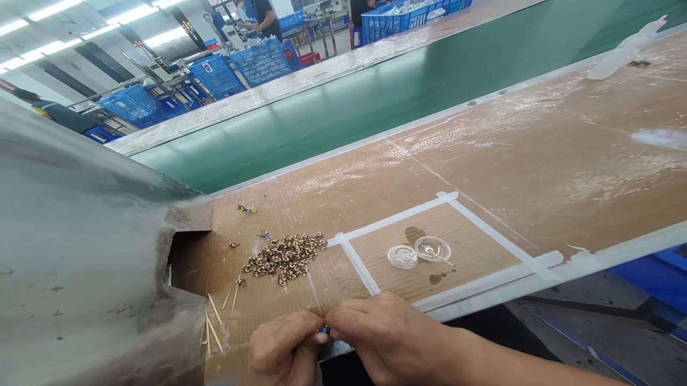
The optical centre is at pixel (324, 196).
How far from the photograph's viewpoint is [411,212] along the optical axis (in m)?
0.283

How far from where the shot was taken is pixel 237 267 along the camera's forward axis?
301 millimetres

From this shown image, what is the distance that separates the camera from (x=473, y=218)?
0.829ft

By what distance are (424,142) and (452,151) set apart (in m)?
0.061

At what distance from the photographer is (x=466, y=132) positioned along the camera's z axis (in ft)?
1.187

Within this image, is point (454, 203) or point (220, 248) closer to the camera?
point (454, 203)

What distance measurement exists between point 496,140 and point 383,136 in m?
0.215

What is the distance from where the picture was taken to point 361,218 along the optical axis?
0.980 feet

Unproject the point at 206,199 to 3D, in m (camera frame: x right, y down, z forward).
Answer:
(-0.285, 0.011, 0.416)

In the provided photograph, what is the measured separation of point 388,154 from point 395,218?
19.5 cm

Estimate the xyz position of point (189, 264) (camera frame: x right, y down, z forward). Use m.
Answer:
(-0.262, 0.177, 0.334)

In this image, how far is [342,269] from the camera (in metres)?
0.255

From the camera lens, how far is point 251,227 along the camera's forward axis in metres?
0.348

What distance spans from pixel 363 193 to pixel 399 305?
0.715 feet

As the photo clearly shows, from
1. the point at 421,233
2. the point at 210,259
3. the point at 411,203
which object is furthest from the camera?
the point at 210,259

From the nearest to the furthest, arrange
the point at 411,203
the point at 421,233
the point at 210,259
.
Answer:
1. the point at 421,233
2. the point at 411,203
3. the point at 210,259

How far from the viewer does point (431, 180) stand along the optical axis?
31.1cm

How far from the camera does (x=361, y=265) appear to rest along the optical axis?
0.815 ft

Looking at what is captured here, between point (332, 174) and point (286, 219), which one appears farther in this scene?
point (332, 174)

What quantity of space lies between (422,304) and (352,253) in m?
0.110

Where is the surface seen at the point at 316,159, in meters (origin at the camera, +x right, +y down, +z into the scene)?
(-0.018, -0.120, 0.425)

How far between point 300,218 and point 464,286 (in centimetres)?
26.1

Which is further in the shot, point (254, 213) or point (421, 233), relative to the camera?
point (254, 213)
